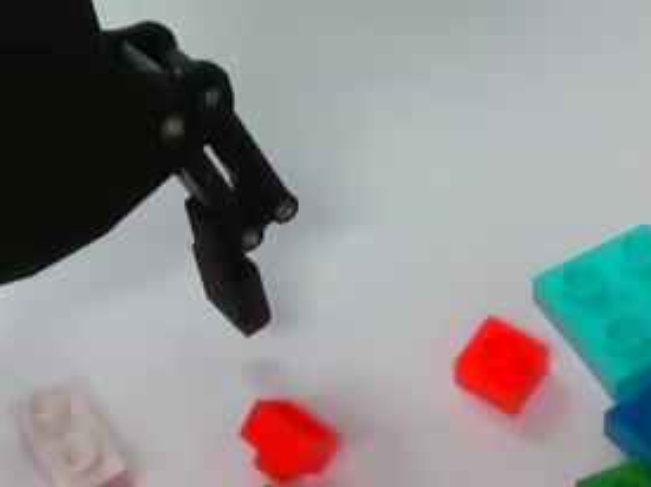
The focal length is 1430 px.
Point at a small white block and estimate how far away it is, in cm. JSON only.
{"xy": [65, 438], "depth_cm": 33.7}
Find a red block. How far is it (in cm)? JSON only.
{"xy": [503, 365], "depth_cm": 31.9}
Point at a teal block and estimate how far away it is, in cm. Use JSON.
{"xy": [628, 306], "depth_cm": 32.1}
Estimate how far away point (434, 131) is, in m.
0.380
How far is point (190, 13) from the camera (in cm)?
42.9
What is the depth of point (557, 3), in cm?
40.3
